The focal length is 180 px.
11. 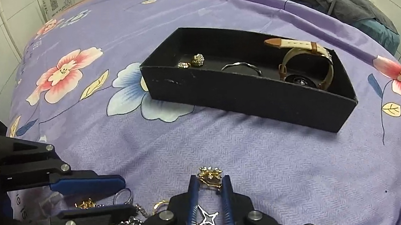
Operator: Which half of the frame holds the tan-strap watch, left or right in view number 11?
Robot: right
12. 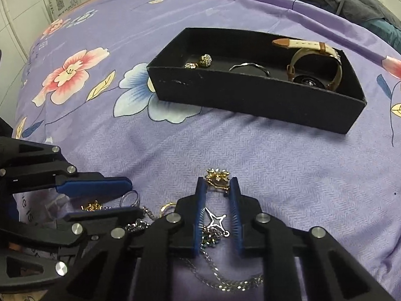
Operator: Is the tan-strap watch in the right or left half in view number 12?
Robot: right
